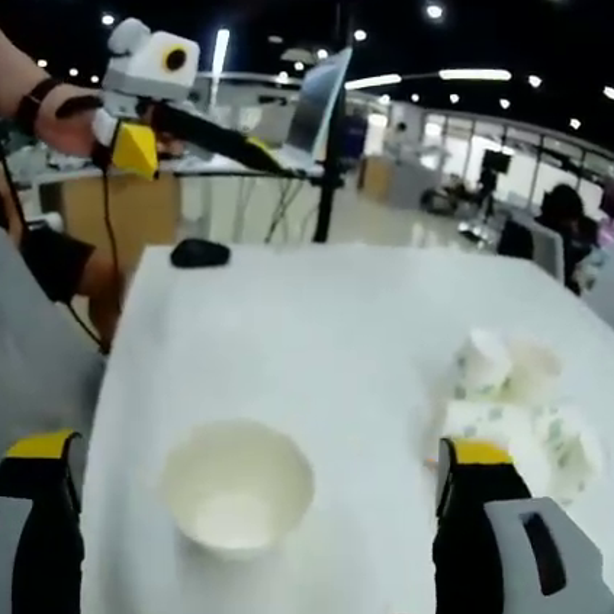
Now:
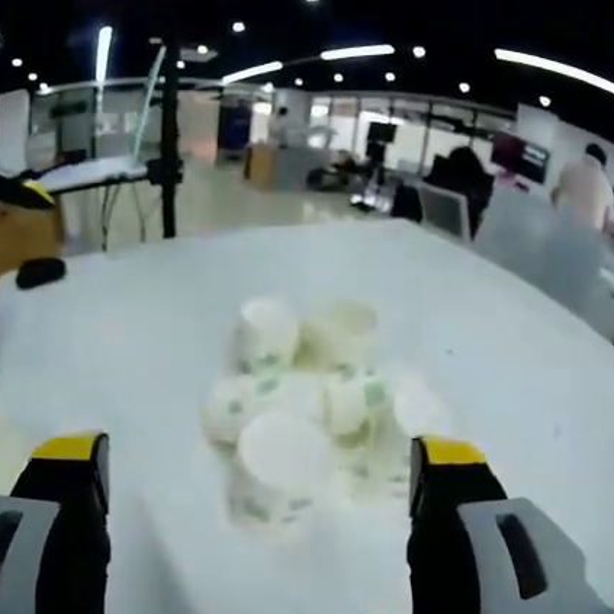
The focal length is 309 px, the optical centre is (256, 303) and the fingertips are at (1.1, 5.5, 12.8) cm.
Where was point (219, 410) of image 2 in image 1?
[458, 432]
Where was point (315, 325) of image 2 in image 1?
[521, 363]
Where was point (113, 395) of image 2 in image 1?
[307, 400]
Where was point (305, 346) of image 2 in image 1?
[507, 380]
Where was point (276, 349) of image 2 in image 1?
[494, 380]
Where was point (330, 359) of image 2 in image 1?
[527, 396]
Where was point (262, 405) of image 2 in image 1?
[495, 432]
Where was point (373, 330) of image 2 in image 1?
[558, 375]
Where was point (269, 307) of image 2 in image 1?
[488, 337]
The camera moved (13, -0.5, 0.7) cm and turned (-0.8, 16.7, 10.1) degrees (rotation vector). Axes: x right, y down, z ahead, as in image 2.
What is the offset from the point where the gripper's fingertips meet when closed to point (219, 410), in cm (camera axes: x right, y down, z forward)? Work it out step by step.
In image 1: (458, 432)
Lens distortion: too large to triangulate
Depth ~ 20.7 cm
Right of the camera ~ -2.6 cm
Down from the camera ~ 7.5 cm
Offset = (right, down, depth) - fingertips = (-2.6, 7.5, 20.7) - (1.1, 5.5, 12.8) = (-3.7, 2.0, 7.9) cm
Between the fingers? no
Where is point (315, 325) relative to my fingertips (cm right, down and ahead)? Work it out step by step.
In image 1: (521, 363)
Lens distortion: too large to triangulate
Depth ~ 25.6 cm
Right of the camera = (x - centre x) * depth / focal length = (315 - 256) * 25.6 / 309 = 4.9 cm
Down from the camera = (y - centre y) * depth / focal length = (325 - 303) * 25.6 / 309 = 1.8 cm
Offset = (right, down, depth) - fingertips = (4.9, 1.8, 25.6) - (1.1, 5.5, 12.8) = (3.8, -3.7, 12.8) cm
Between the fingers? no
